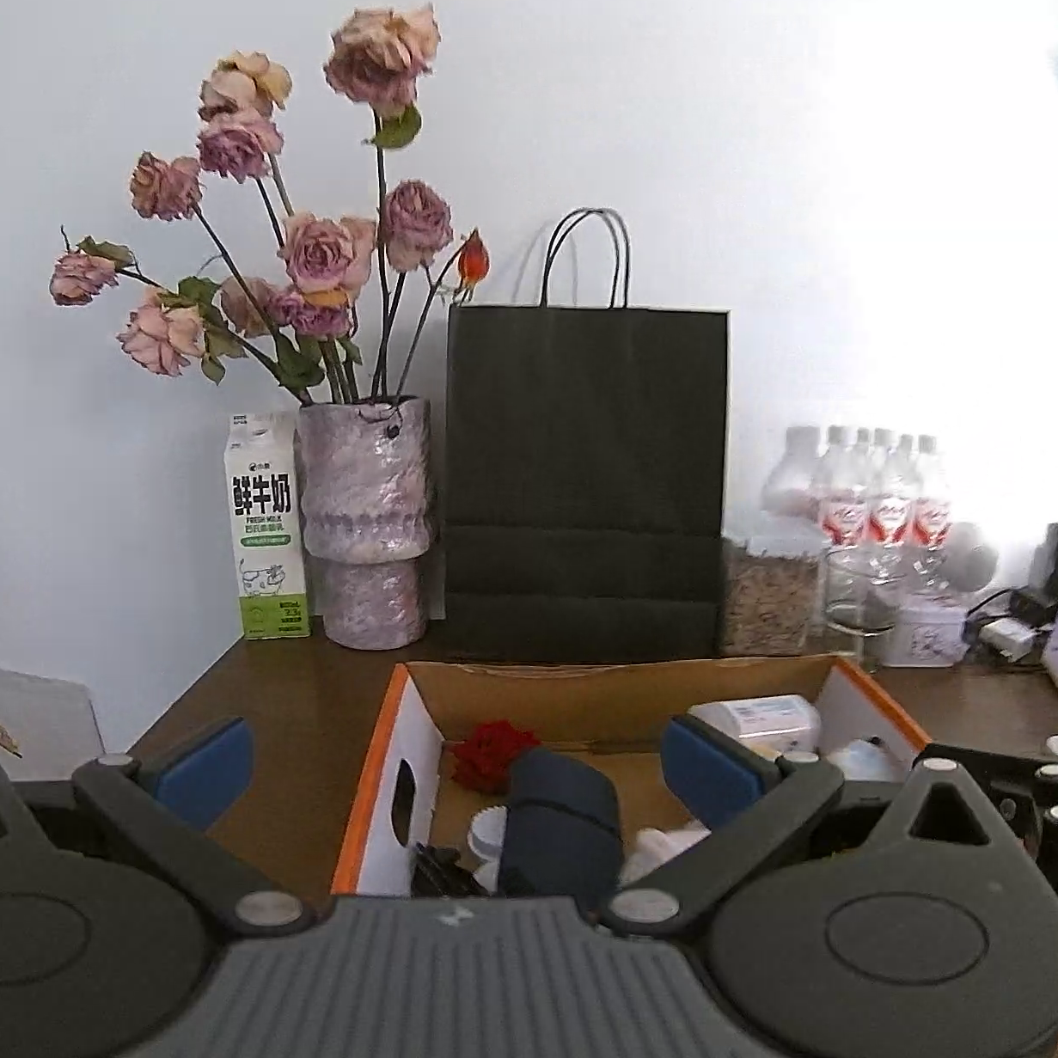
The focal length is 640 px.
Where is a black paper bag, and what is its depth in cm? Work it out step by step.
Pixel: (585, 423)
Endpoints: (446, 431), (724, 440)
Apparent span = √((724 - 446)² + (440 - 431)²) = 278 px
Actual span ≈ 24.5 cm
Depth = focal length · actual span / apparent span = 640 · 24.5 / 278 = 56.4 cm
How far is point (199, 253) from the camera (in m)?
0.642
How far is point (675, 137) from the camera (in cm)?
54.0
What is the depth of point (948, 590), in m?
0.572
